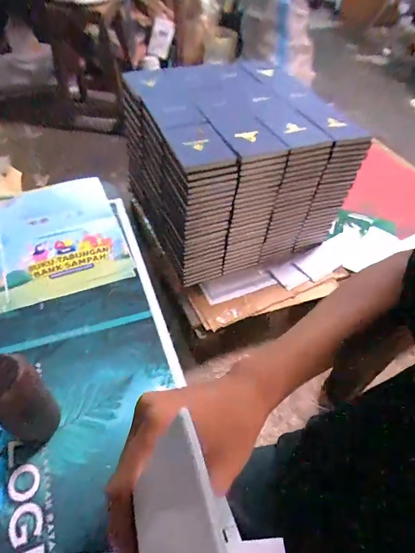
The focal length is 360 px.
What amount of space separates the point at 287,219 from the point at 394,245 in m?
0.619

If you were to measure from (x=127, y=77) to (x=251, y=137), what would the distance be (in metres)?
0.628

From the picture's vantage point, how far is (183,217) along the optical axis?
109.0cm

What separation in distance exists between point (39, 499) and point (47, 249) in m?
0.292

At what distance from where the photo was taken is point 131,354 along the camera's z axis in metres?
0.388

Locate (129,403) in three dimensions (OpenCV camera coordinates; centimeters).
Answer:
(-7.7, 12.4, 35.0)

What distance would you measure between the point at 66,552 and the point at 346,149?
3.793ft

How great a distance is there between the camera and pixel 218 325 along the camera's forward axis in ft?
3.896

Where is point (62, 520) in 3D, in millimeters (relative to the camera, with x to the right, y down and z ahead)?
(-116, 195, 286)

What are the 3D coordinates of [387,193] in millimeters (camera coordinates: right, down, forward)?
(707, -325, 1404)

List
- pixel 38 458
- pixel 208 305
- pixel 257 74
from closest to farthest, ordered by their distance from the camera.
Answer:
pixel 38 458
pixel 208 305
pixel 257 74

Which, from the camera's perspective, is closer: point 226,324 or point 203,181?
point 203,181

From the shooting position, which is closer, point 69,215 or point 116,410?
point 116,410

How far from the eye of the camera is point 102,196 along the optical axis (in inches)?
21.99

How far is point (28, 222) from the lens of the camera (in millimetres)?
514

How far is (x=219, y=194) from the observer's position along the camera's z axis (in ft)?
3.467

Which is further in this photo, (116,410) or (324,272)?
(324,272)

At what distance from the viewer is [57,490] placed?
0.985ft

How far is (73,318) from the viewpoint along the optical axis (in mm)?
408

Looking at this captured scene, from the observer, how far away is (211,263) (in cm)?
125.7

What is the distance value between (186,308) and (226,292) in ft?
0.531

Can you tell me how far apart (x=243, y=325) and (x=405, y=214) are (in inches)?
35.36

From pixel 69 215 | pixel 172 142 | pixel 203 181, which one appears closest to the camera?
pixel 69 215
